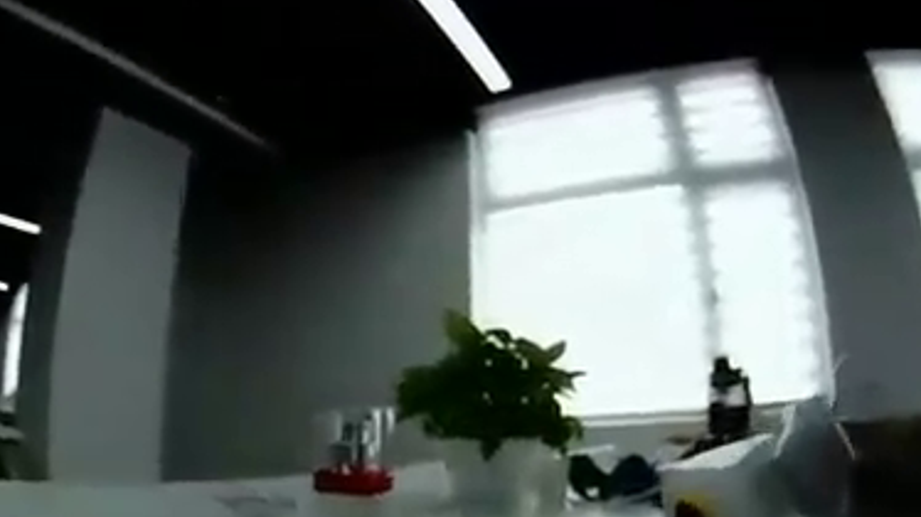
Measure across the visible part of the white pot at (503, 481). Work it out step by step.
Physical size ≈ 17.8 cm
Opposite edges: (451, 475), (547, 475)
Size in the image = 547 − 451 = 96 px
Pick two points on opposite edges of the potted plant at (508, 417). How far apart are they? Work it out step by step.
Physical size ≈ 29.9 cm
Opposite edges: (448, 348), (550, 465)
Size in the image = √((550 − 448)² + (465 − 348)²) = 155 px
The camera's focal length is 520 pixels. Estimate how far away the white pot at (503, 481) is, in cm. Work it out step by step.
Distance from the camera = focal length × physical size ÷ size in the image = 520 × 17.8 ÷ 96 = 96.4 cm
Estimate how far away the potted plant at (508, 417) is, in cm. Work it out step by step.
Distance from the camera = focal length × physical size ÷ size in the image = 520 × 29.9 ÷ 155 = 100.3 cm
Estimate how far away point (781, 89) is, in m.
1.940
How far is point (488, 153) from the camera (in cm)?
281.2
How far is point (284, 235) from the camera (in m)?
3.371
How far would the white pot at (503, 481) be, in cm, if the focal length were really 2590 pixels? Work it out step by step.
Distance from the camera = focal length × physical size ÷ size in the image = 2590 × 17.8 ÷ 96 = 480.2 cm
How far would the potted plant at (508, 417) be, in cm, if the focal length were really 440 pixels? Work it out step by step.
Distance from the camera = focal length × physical size ÷ size in the image = 440 × 29.9 ÷ 155 = 84.9 cm
